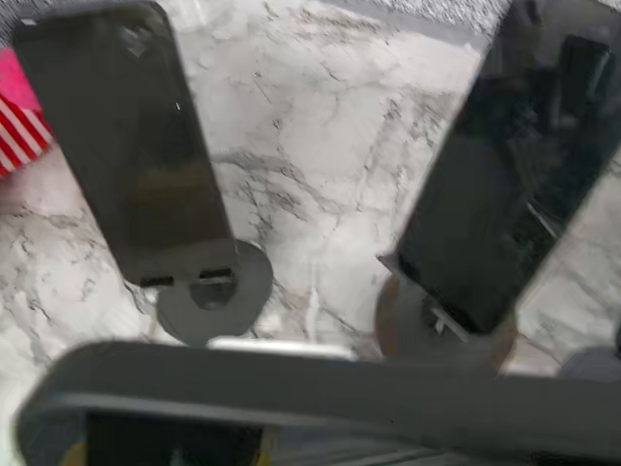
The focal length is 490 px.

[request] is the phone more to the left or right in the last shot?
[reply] right
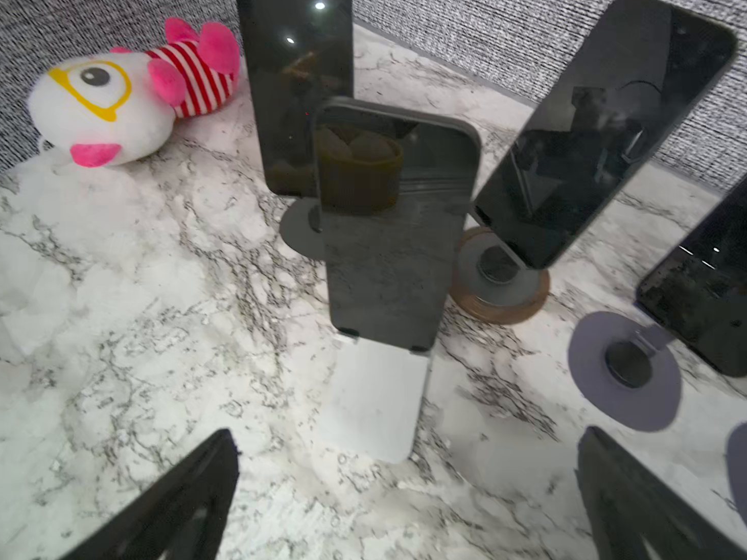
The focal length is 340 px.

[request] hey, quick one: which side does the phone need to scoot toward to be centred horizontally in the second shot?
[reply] left
